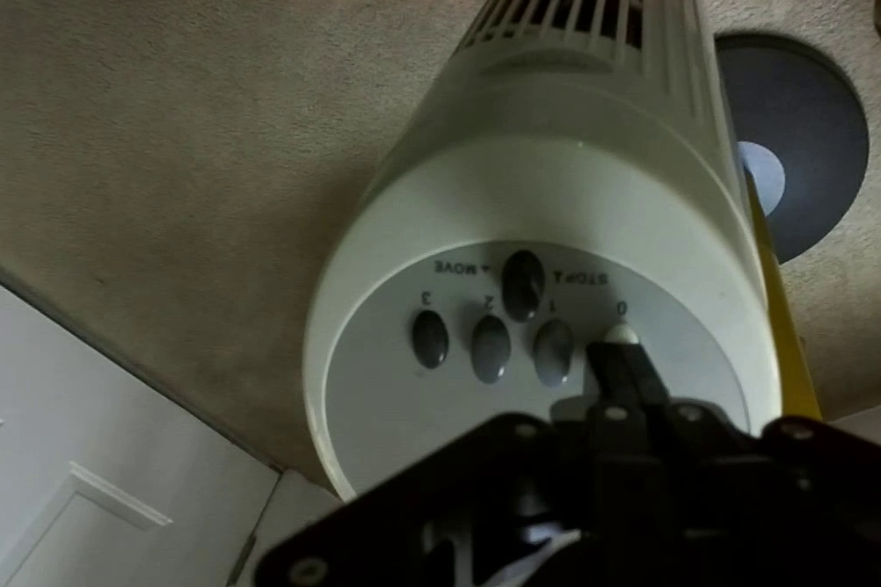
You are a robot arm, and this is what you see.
[request] What size is the dark knob at (x=523, y=286) along its longest edge?
[reply] 1.8 cm
[request] how far the air cooler at (x=535, y=190) from the dark knob at (x=523, y=286)
[reply] 2.4 cm
[request] Tell me how wide the dark knob at (x=523, y=286) is.
[reply] 1.1 cm
[request] Can you tell how far the dark knob at (x=523, y=286) is from the camera?
[reply] 16.2 cm
[request] What is the depth value of the air cooler at (x=535, y=190)?
[reply] 15.8 cm
